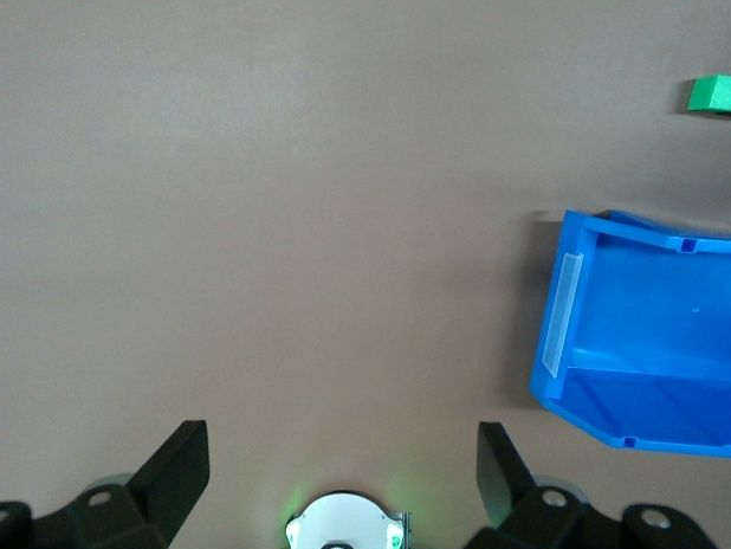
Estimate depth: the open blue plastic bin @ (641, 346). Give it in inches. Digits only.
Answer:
24.2
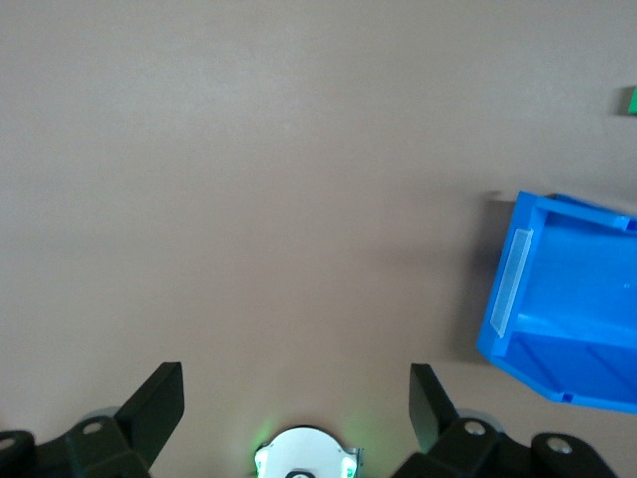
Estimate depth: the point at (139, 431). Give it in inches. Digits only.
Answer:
4.6
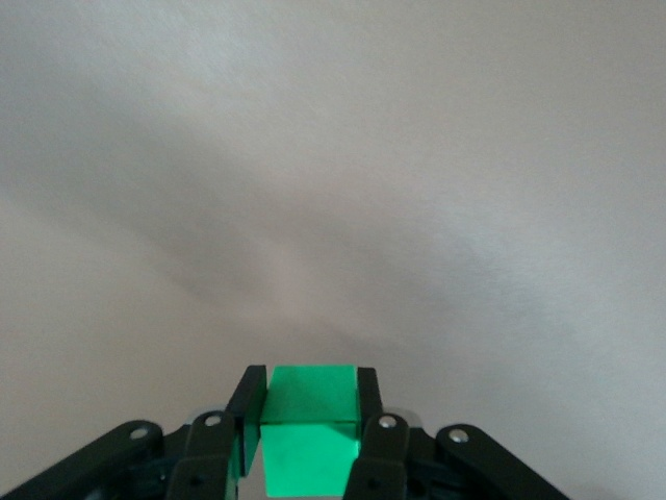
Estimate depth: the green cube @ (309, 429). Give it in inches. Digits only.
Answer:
5.3
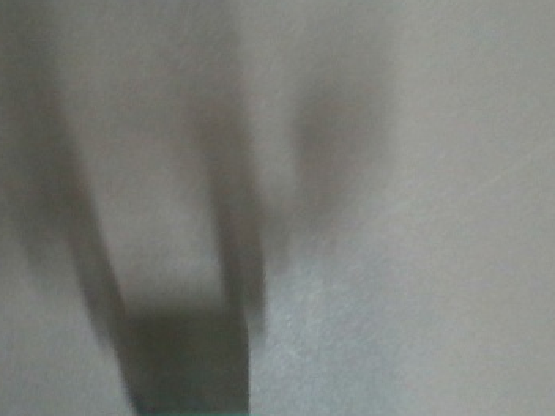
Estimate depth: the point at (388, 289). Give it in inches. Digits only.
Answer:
6.8
